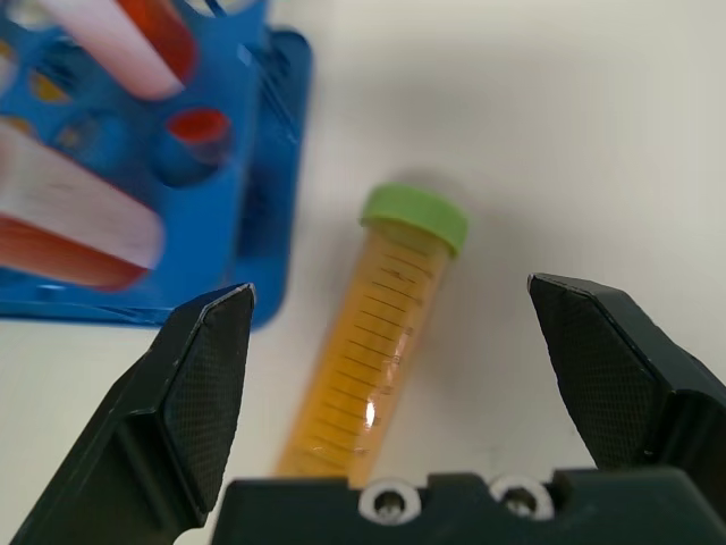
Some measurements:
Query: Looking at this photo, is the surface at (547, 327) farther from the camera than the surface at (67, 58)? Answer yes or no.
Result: no
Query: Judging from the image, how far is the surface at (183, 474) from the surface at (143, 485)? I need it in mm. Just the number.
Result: 6
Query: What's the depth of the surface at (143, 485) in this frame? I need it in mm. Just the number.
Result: 62
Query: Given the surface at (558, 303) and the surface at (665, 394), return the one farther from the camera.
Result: surface at (558, 303)
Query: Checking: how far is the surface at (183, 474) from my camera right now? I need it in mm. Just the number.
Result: 65
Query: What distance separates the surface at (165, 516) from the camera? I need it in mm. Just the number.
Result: 66
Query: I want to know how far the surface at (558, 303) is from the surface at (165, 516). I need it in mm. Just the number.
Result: 80
